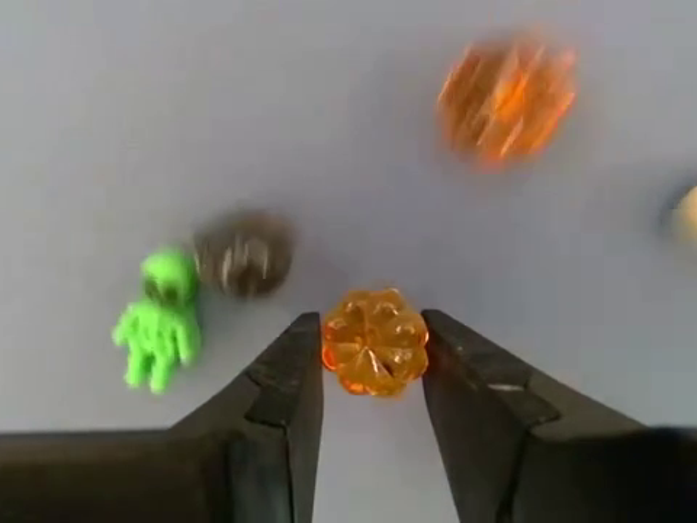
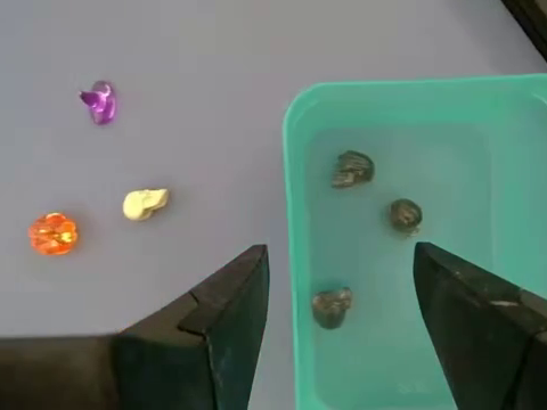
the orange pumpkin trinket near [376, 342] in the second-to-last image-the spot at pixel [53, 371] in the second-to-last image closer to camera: The orange pumpkin trinket near [376, 342] in the second-to-last image
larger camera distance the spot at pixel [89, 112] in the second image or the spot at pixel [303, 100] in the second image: The spot at pixel [89, 112] in the second image
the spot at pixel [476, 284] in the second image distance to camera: 74 mm
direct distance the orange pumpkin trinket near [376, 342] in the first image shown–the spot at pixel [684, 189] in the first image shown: 76 mm
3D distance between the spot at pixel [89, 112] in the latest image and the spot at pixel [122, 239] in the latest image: 75 mm
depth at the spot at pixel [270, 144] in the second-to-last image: 105 mm
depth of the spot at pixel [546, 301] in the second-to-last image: 116 mm
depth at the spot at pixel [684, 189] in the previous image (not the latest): 108 mm
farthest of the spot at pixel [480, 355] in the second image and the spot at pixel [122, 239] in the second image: The spot at pixel [122, 239] in the second image
